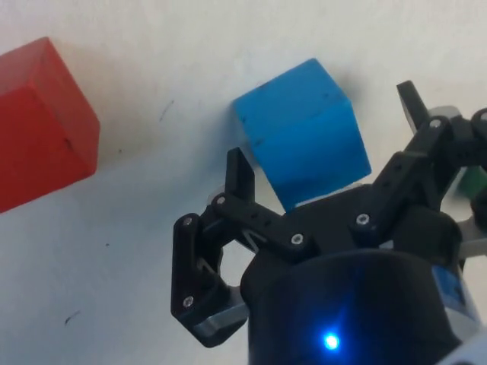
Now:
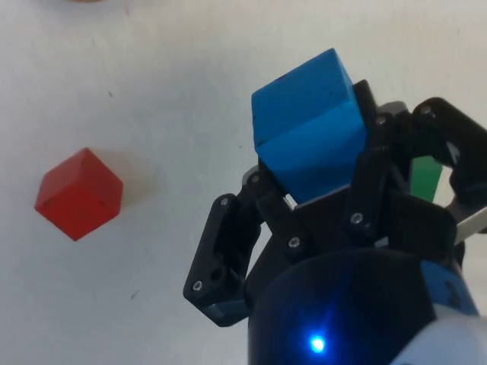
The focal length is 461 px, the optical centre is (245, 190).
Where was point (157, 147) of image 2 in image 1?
[177, 67]
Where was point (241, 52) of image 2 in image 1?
out of view
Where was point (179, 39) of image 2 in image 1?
out of view
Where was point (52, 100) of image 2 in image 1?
out of view
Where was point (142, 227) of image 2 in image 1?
[114, 209]
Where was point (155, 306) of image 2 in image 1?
[102, 337]
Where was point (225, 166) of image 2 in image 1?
hidden
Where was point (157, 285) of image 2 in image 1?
[114, 305]
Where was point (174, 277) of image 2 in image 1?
[145, 294]
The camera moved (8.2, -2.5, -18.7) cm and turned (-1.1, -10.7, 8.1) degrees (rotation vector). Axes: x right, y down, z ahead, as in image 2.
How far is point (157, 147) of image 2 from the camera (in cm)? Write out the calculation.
Same point in image 1: (177, 67)
Lens distortion: small
Without the rotation = (177, 67) rotated by (1.1, 10.7, -8.1) degrees = (246, 64)
Shift in x = 246 - 157 = 89 px
Pixels from centre = 246 - 245 = 1 px
Depth = (focal length × move right - pixels from centre × move ahead) / shift = (461 × 8.2 - 1 × (-18.7)) / 89 = (3780.2 - (-18.7)) / 89 = 3798.9 / 89 = 42.7 cm
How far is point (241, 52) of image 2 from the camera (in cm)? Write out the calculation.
Same point in image 1: out of view, so can't triangulate
Estimated depth ≈ 38.3 cm
